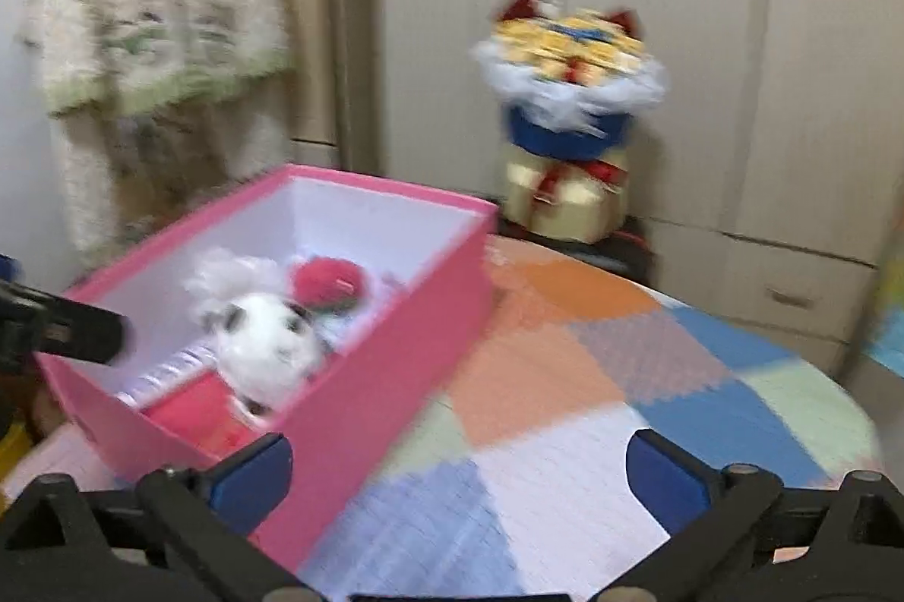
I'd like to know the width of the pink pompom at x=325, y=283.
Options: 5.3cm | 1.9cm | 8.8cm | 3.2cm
5.3cm
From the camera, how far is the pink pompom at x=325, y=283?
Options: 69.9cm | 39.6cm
39.6cm
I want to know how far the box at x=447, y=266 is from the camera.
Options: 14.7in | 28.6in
14.7in
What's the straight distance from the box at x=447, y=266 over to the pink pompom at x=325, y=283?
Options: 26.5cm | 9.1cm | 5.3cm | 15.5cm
9.1cm
